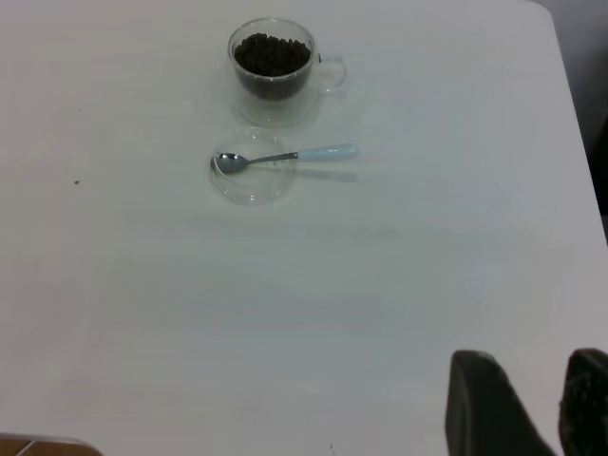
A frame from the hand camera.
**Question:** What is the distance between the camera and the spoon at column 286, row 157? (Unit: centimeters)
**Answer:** 59.1 cm

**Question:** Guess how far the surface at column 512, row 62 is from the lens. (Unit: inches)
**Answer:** 26.4 in

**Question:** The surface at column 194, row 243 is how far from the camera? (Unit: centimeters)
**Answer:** 53.8 cm

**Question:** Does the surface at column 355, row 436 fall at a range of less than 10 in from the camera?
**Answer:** no

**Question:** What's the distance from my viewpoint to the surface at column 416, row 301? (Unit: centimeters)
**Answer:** 51.4 cm

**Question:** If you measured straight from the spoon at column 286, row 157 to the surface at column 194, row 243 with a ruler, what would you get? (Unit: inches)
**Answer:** 5.2 in

